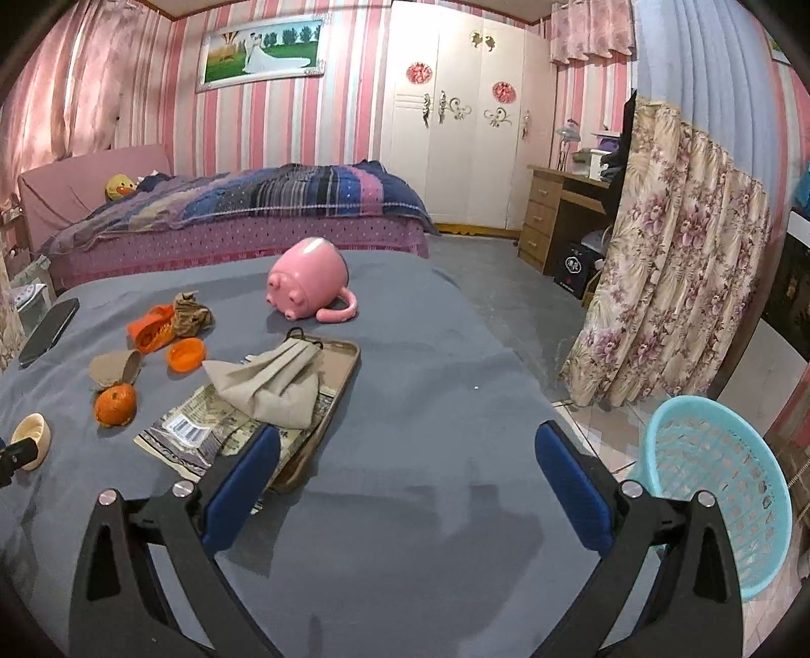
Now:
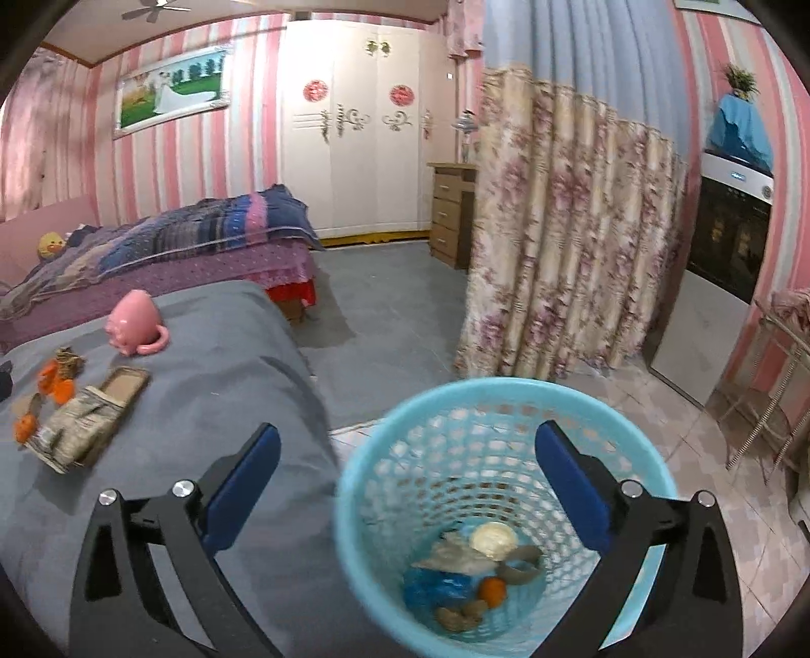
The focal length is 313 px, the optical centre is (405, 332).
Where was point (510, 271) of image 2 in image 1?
[638, 294]
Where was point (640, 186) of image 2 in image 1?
[741, 234]
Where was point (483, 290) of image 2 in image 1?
[609, 306]
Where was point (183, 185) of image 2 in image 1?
[268, 147]
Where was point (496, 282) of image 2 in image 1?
[625, 302]
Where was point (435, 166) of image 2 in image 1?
[535, 169]
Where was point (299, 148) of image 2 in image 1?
[398, 127]
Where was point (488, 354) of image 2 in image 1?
[599, 368]
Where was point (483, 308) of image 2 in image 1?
[606, 324]
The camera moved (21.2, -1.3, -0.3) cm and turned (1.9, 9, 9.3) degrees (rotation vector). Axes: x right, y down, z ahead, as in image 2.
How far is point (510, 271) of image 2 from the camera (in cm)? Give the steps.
In image 1: (638, 294)
Lens distortion: too large to triangulate
Depth by eye ≈ 73.8 cm
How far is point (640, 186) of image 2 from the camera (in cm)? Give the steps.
In image 1: (741, 234)
Lens distortion: too large to triangulate
Depth by eye ≈ 69.9 cm
